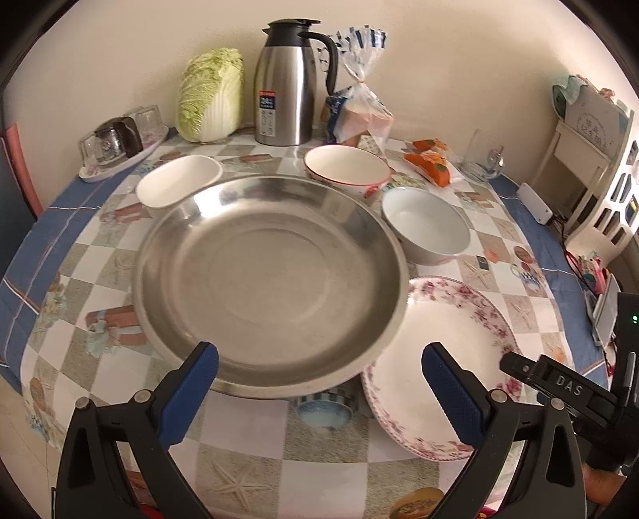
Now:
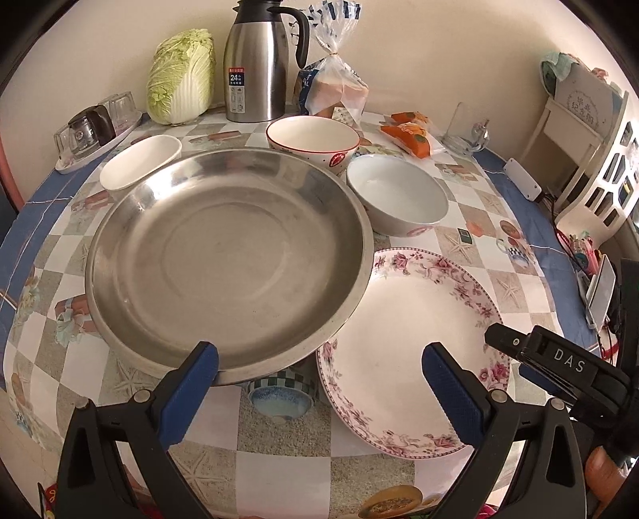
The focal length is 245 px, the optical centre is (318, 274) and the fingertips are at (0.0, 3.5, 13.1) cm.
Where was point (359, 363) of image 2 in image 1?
[393, 379]
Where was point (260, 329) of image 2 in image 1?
[307, 349]
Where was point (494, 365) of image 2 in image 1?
[508, 380]
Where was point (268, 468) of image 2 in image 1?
[310, 475]
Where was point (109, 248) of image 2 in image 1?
[156, 262]
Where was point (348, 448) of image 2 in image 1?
[384, 454]
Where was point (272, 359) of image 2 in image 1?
[322, 378]
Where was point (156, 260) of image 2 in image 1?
[202, 279]
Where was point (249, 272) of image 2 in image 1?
[294, 295]
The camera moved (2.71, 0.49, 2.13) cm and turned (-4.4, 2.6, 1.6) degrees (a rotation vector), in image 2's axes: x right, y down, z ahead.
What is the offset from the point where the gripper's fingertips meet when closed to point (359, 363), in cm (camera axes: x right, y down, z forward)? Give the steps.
Match in image 1: (393, 379)
Lens distortion: too large to triangulate
Depth ≈ 17.8 cm
Right of the camera ≈ 3.1 cm
Down from the camera ≈ 6.9 cm
Offset = (right, down, depth) − fingertips = (3.1, 6.9, 17.8) − (0.0, 3.5, 13.1) = (3.1, 3.4, 4.7) cm
Between the fingers? no
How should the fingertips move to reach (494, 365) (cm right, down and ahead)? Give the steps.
Match in image 1: (508, 380)
Lens distortion: too large to triangulate
Depth ≈ 17.3 cm
Right of the camera ≈ 16.3 cm
Down from the camera ≈ 8.4 cm
Offset = (right, down, depth) − fingertips = (16.3, 8.4, 17.3) − (0.0, 3.5, 13.1) = (16.3, 4.9, 4.2) cm
Between the fingers? no
